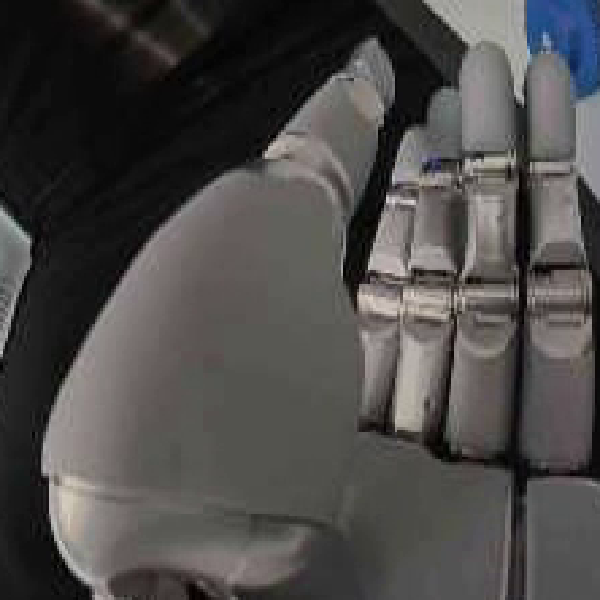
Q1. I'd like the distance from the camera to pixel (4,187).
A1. Looks like 1275 millimetres.

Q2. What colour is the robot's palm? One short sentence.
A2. The robot's palm is grey.

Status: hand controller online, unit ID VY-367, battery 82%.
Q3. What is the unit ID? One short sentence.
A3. The unit ID is VY-367.

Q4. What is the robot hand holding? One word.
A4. Nothing

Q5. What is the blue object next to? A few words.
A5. Next to a robot fingertip

